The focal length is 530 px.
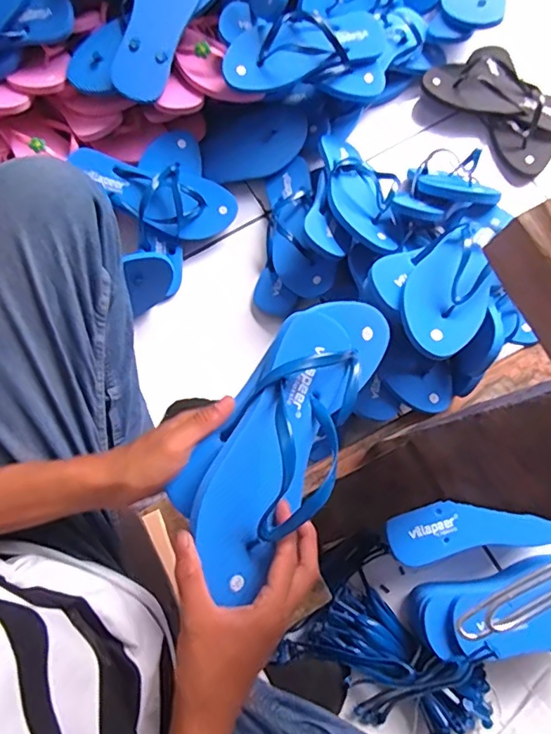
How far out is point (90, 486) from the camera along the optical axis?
0.399 m

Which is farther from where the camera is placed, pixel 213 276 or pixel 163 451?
pixel 213 276

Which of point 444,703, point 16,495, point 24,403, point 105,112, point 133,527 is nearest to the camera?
point 16,495

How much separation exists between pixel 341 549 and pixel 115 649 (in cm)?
34.3

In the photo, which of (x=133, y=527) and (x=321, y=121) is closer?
(x=133, y=527)

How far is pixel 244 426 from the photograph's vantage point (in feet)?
1.387

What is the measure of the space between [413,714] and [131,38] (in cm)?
92.1

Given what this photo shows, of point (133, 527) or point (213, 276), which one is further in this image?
point (213, 276)

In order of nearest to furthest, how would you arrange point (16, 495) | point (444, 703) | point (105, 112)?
point (16, 495) < point (444, 703) < point (105, 112)

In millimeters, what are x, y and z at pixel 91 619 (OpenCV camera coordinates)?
(-137, 188, 400)

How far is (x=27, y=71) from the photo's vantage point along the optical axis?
0.730m

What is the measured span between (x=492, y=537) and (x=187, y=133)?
0.684 meters

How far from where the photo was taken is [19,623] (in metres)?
0.306

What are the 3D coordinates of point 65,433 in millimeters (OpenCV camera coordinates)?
(-178, 56, 449)

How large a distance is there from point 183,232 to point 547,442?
2.040ft

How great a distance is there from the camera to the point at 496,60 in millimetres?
820

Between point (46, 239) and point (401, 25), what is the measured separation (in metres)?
0.704

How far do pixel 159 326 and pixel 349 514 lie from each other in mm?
410

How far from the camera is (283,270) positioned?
0.771m

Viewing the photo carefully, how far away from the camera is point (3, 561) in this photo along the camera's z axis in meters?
0.421

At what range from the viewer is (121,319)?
52.0 cm

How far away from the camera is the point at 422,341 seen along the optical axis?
0.564 metres

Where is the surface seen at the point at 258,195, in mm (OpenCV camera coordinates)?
(-26, -271, 823)
